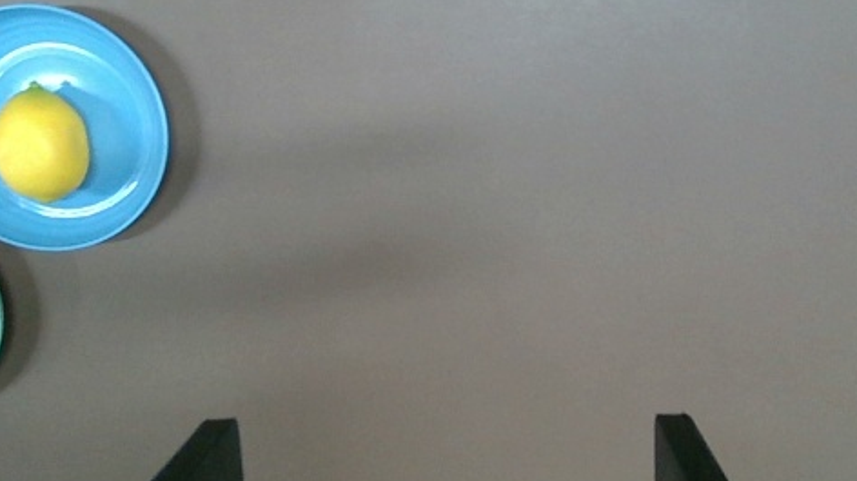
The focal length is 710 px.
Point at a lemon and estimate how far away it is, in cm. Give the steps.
Location: (39, 129)
Opposite edges: (8, 100), (71, 191)
Apparent size = sqrt((71 - 8)**2 + (191 - 100)**2) = 111 px
Real size ~ 8.0 cm
Depth = focal length * real size / apparent size = 710 * 8.0 / 111 = 51.2 cm
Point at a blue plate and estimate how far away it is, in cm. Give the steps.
Location: (9, 48)
Opposite edges: (39, 6), (39, 249)
Apparent size = 249 - 6 = 243 px
Real size ~ 19.7 cm
Depth = focal length * real size / apparent size = 710 * 19.7 / 243 = 57.6 cm
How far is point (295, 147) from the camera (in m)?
0.58
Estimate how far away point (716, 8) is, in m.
0.57
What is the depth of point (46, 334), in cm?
60.7
